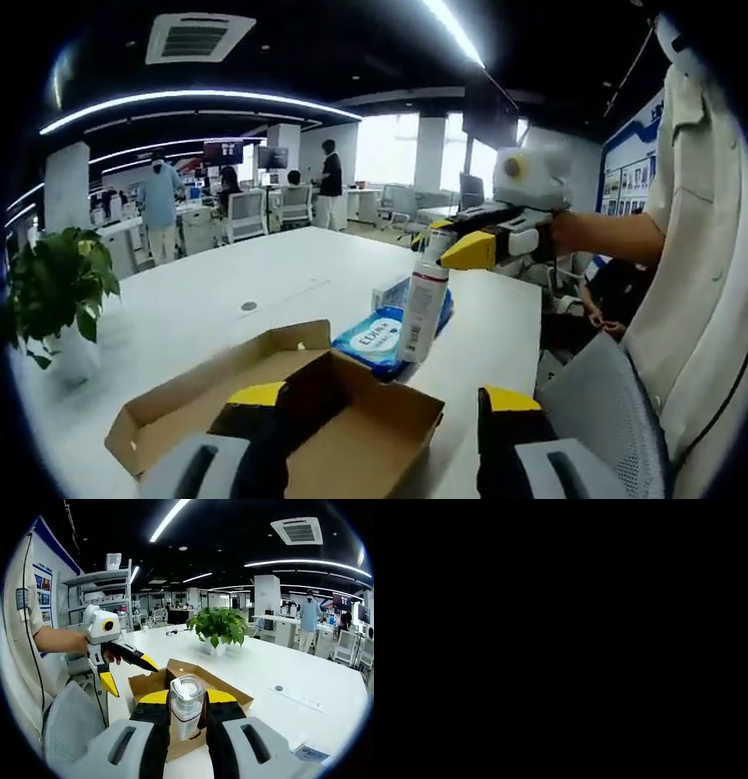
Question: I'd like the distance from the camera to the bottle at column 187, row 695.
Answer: 9.5 cm

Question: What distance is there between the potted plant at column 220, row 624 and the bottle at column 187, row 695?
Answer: 59.5 cm

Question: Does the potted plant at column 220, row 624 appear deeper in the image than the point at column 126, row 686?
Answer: yes

